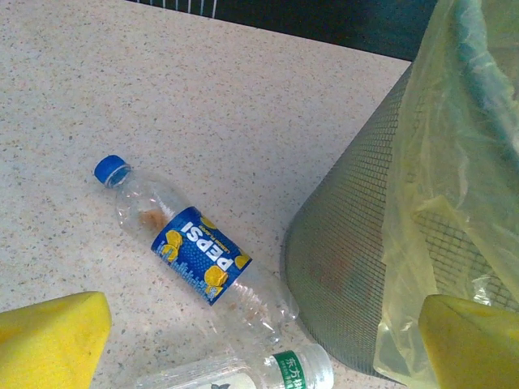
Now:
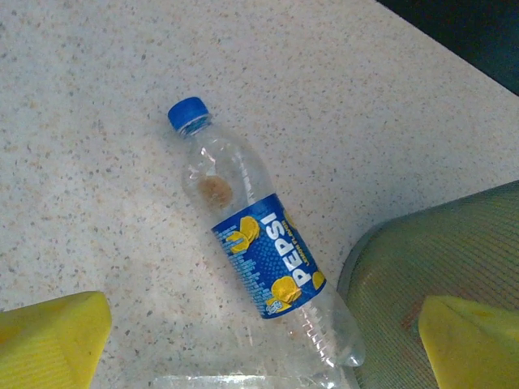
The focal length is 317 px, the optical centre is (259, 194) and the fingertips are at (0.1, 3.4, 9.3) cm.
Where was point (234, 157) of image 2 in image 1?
[149, 190]
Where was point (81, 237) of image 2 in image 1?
[53, 289]
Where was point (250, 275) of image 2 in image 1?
[187, 274]
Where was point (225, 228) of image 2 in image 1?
[157, 245]
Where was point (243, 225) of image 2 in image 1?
[169, 238]
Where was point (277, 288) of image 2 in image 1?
[209, 277]
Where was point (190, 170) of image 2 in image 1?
[117, 210]
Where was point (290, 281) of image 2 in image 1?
[217, 269]
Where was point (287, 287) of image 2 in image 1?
[215, 274]
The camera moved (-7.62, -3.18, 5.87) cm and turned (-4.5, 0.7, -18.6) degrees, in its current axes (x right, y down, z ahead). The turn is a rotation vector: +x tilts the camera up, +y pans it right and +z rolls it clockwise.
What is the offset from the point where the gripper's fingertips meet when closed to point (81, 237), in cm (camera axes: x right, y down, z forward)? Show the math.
In image 1: (53, 289)
Lens distortion: small
Without the rotation = (53, 289) rotated by (4.5, -0.7, 18.6) degrees = (34, 193)
Parallax in x = 34 - 81 = -47 px
Pixels from centre = 34 - 259 = -225 px
Depth = (focal length * move right - pixels from centre * move ahead) / parallax = (317 * (-7.62) - (-225) * 5.87) / (-47) = (-2415.54 - (-1320.75)) / (-47) = -1094.79 / (-47) = 23.3 cm
Right of the camera: about -13.2 cm
Down from the camera: about 3.2 cm
Offset = (right, down, depth) - fingertips = (-13.2, 3.2, 23.3) - (0.1, 3.4, 9.3) = (-13.3, -0.2, 14.0) cm
Between the fingers? no
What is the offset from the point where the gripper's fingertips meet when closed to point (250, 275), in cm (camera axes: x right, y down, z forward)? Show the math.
In image 1: (187, 274)
Lens distortion: small
Without the rotation = (187, 274) rotated by (4.5, -0.7, 18.6) degrees = (166, 221)
Parallax in x = 166 - 250 = -84 px
Pixels from centre = 166 - 259 = -93 px
Depth = (focal length * move right - pixels from centre * move ahead) / parallax = (317 * (-7.62) - (-93) * 5.87) / (-84) = (-2415.54 - (-545.91)) / (-84) = -1869.63 / (-84) = 22.3 cm
Right of the camera = (x - centre x) * depth / focal length = (250 - 259) * 22.3 / 317 = -0.6 cm
Down from the camera = (y - centre y) * depth / focal length = (275 - 194) * 22.3 / 317 = 5.7 cm
Offset = (right, down, depth) - fingertips = (-0.6, 5.7, 22.3) - (0.1, 3.4, 9.3) = (-0.7, 2.3, 13.0) cm
Between the fingers? no
